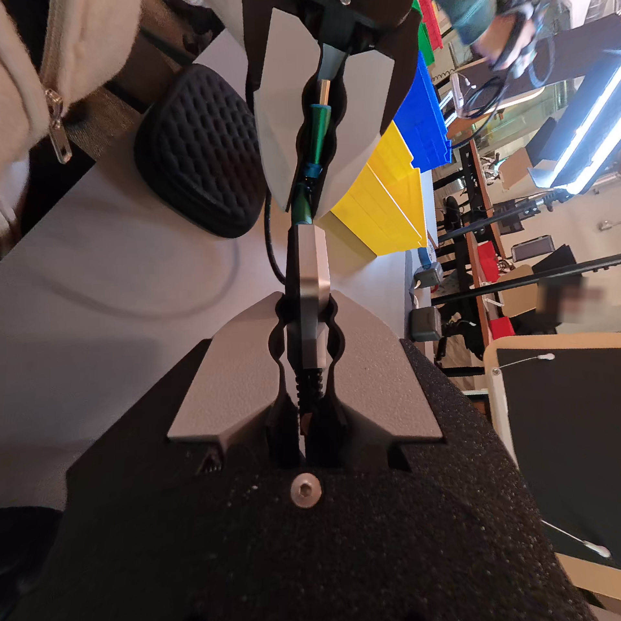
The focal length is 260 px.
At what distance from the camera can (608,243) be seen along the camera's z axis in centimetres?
396.3

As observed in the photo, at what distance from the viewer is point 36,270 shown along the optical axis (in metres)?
0.164

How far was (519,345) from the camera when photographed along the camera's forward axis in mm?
474

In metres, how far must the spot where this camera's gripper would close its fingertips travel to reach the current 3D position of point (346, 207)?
0.336

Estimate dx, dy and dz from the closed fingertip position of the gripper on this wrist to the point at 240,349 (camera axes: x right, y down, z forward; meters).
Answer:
(-0.022, 0.022, -0.056)

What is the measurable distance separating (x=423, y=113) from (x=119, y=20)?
2.727 feet

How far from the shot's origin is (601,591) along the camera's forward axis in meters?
0.316

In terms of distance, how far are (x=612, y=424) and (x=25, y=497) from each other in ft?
2.092

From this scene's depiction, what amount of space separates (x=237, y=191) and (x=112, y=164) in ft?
0.348

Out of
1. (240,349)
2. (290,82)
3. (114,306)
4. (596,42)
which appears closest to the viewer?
(240,349)

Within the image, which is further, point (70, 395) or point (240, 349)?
point (70, 395)

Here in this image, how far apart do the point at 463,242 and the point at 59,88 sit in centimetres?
248.0

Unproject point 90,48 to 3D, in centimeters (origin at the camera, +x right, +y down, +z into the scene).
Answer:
(-8.2, -9.7, 9.7)

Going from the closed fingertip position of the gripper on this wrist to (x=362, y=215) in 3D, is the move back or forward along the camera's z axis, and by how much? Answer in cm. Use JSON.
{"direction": "forward", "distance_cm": 30.2}

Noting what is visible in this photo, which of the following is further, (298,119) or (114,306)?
(114,306)

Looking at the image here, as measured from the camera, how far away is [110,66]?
0.364 ft

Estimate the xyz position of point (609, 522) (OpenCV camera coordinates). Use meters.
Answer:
(0.385, 0.273, 0.335)

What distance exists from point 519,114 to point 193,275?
6.421m

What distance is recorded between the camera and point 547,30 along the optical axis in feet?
13.980

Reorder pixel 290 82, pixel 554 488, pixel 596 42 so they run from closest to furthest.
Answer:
1. pixel 290 82
2. pixel 554 488
3. pixel 596 42

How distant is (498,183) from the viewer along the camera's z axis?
10.731 ft

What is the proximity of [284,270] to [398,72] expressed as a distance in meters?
0.227

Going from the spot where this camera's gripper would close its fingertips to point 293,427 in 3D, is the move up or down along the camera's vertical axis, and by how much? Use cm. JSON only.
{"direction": "down", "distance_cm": 5.4}

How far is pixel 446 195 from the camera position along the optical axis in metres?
4.655

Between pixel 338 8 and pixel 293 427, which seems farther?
pixel 338 8

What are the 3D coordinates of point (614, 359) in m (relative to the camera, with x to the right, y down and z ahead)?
(0.477, 0.077, 0.409)

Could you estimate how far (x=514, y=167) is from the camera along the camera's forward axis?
233.7 centimetres
